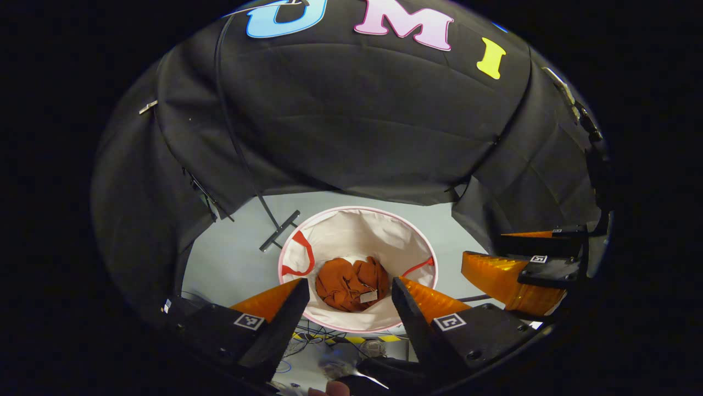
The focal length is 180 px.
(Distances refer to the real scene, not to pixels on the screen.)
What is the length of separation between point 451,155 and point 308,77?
2.461 ft

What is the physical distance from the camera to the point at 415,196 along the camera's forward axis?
3.311 ft

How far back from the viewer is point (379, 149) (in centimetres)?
70.8

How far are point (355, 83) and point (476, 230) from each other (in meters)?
1.178

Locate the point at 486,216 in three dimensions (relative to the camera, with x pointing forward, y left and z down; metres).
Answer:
(0.867, -0.862, 0.118)

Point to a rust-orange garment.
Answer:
[351,284]

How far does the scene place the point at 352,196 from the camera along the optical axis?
104.1 cm

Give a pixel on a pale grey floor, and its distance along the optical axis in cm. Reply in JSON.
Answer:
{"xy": [230, 258], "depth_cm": 74.0}

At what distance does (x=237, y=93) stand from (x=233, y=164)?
1.431 feet

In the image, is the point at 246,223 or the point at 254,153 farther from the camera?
the point at 246,223

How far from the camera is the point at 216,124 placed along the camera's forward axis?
0.534 m

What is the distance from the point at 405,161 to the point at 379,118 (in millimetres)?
289

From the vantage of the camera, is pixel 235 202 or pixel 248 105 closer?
pixel 248 105

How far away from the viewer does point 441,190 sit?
3.321ft

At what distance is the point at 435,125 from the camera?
60.3 cm

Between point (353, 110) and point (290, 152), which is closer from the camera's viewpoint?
point (353, 110)

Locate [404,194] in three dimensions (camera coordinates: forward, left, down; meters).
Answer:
(0.983, -0.313, -0.033)

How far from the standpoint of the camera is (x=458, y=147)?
2.316ft

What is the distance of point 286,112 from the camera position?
1.760 ft

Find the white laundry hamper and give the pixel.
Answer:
(384,225)
